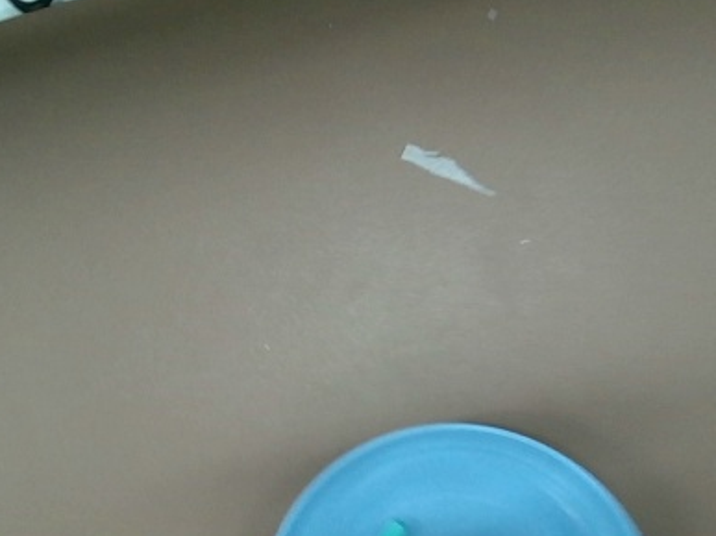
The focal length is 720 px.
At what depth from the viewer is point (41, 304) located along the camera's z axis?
40.9 cm

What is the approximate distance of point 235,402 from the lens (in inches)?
15.34

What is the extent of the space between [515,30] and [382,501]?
10.32 inches

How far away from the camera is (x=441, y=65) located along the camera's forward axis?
1.314 feet

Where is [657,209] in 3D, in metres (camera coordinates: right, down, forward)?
(0.158, -0.030, 0.378)

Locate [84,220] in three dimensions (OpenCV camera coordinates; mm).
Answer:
(-155, -26, 412)

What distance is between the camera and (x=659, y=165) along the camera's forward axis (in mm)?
381

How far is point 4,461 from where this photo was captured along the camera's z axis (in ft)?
1.312

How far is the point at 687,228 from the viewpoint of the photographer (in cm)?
37.5

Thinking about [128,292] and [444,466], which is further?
[128,292]

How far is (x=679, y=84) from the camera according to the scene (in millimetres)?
385

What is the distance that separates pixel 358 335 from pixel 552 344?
10.3 centimetres

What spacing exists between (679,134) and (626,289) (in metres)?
0.087

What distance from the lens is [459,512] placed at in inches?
14.22

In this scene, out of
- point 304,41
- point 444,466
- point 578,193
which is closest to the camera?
point 444,466

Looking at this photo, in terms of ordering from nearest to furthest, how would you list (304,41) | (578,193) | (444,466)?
(444,466)
(578,193)
(304,41)

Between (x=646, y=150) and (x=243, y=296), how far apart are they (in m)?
0.230

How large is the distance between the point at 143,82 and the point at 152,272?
10.9cm

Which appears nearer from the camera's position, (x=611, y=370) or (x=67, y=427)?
(x=611, y=370)

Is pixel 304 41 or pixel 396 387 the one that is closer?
pixel 396 387

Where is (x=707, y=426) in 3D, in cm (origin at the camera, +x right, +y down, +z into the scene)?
(18.1, 8.2, 36.1)

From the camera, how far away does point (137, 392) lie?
0.396 metres

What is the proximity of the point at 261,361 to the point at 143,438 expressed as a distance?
8.0cm
